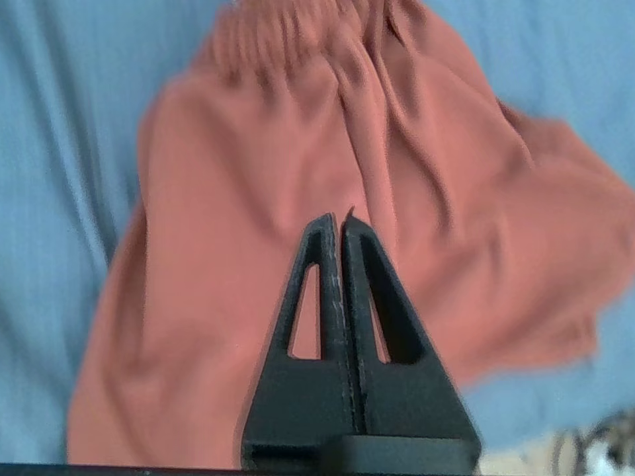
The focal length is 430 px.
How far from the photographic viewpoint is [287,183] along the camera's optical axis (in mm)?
266

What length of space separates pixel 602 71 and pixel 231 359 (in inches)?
20.09

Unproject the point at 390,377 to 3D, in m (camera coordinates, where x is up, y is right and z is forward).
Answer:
(-0.026, 0.014, 0.081)

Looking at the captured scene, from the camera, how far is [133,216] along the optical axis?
0.261m

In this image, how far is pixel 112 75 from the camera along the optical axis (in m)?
0.283

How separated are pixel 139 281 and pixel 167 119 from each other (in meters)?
0.097

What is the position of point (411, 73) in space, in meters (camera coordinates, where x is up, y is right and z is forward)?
(0.132, 0.075, 0.348)

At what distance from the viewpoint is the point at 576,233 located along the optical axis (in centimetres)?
38.1

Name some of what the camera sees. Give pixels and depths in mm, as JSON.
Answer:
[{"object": "cloth", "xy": [246, 199], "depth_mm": 264}]

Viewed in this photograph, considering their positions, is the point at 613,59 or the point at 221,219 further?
the point at 613,59

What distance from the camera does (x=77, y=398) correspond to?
0.232 m

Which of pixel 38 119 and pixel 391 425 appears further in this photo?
pixel 38 119

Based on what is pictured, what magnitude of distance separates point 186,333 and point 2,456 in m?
0.130

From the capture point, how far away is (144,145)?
0.252 m

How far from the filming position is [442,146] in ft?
1.150

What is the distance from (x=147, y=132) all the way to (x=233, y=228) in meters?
0.076

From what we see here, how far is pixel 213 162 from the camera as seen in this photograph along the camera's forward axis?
0.259m
